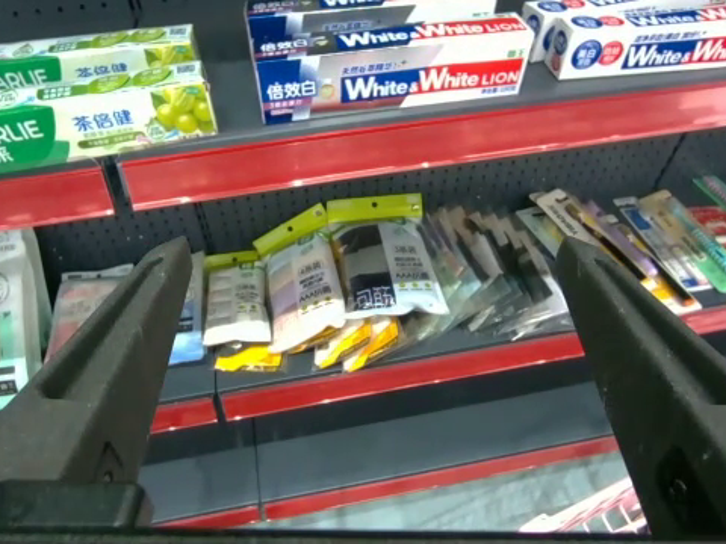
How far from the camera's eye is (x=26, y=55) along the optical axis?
396 mm

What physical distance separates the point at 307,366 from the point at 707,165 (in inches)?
32.41

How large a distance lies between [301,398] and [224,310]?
17.1 cm

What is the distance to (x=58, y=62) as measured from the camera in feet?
1.31

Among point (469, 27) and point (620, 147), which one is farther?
point (620, 147)

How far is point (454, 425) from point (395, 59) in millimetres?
822

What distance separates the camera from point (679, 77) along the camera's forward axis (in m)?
0.46

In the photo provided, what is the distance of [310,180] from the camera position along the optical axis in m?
0.41

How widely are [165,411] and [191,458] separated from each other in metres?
0.35

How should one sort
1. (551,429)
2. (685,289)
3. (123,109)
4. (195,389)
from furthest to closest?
(551,429) > (685,289) > (195,389) > (123,109)

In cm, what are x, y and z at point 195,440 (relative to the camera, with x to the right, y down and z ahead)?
(-34.2, 34.5, 99.8)

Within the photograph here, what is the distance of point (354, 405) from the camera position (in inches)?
41.33

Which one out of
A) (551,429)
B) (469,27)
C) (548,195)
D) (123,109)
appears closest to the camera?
(123,109)

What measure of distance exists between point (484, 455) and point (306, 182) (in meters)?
0.80

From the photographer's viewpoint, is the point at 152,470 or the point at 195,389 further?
the point at 152,470

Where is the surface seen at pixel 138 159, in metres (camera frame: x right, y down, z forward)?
(-0.177, -0.089, 0.382)

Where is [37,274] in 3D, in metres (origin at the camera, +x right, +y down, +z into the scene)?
(-0.481, 0.003, 0.705)

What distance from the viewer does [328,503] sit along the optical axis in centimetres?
98.2

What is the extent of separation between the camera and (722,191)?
977 mm

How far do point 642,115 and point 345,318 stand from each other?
0.41 m

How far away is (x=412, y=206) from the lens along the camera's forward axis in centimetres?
81.3

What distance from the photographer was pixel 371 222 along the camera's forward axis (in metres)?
0.78
